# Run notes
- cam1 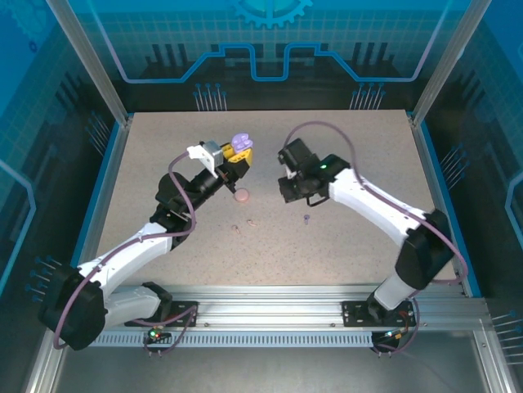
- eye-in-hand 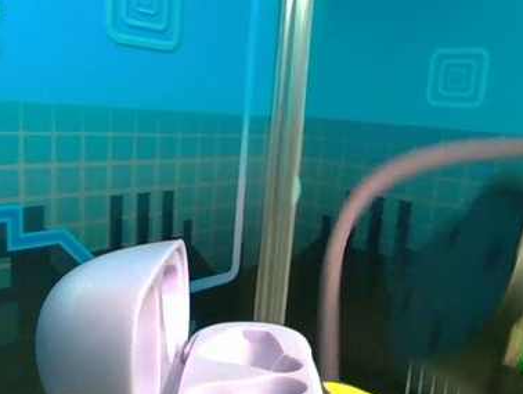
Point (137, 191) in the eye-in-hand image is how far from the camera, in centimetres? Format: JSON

{"value_cm": 68.8}

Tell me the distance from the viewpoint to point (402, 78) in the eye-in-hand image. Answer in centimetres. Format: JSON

{"value_cm": 77.1}

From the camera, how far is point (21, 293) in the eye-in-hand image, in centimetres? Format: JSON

{"value_cm": 58.1}

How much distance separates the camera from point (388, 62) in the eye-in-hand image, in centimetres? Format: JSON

{"value_cm": 78.2}

